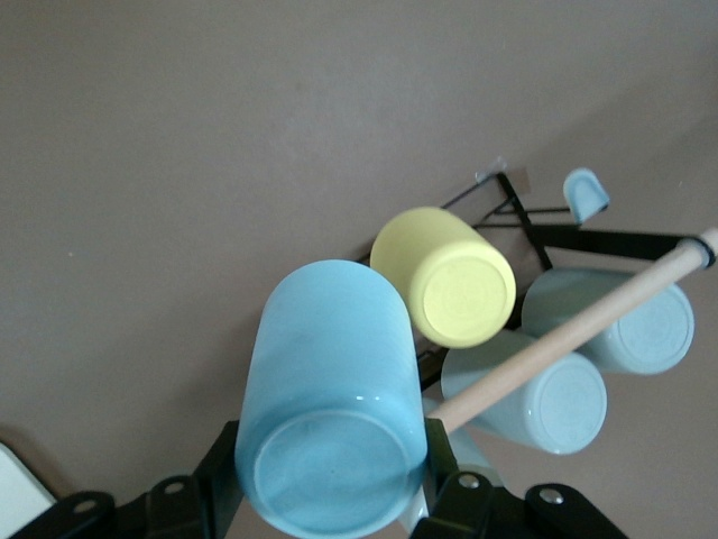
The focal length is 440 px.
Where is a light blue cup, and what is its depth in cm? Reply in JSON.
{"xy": [330, 454], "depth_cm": 12.3}
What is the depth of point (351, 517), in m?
0.129
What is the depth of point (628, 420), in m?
0.444
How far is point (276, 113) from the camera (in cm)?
34.6
